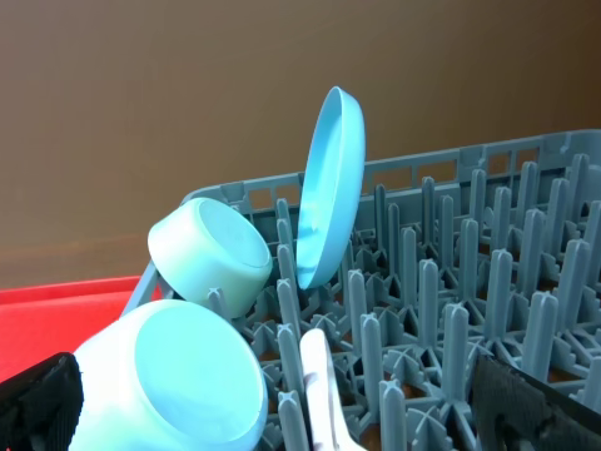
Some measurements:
### In your own frame, how far and which ways do you need to move to touch the white utensil near (316, 388)?
A: left 2.6 cm, up 13.3 cm and forward 12.1 cm B: right 2.6 cm, down 13.3 cm and forward 12.1 cm C: right 2.6 cm, up 13.3 cm and forward 12.1 cm D: left 2.6 cm, down 13.3 cm and forward 12.1 cm
B

### Operator question: is the blue bowl near (185, 375) to the gripper's left in this view?
A: No B: Yes
B

### Along the gripper's pointing direction, would the blue bowl near (185, 375) lie beyond a 4 cm advance?
A: Yes B: No
A

